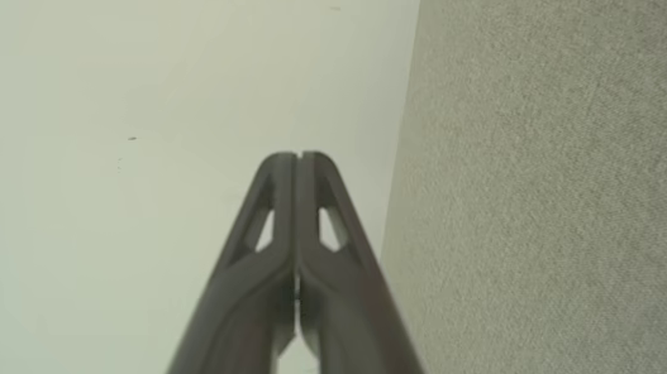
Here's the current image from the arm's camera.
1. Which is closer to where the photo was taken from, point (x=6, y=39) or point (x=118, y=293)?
Point (x=6, y=39) is closer to the camera.
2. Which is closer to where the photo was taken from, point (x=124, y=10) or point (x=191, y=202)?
Point (x=124, y=10) is closer to the camera.
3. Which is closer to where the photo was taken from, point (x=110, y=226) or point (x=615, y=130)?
Point (x=615, y=130) is closer to the camera.
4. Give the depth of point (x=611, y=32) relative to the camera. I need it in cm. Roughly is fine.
Around 19 cm.
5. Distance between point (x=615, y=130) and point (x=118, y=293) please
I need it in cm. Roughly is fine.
I'd say 68 cm.
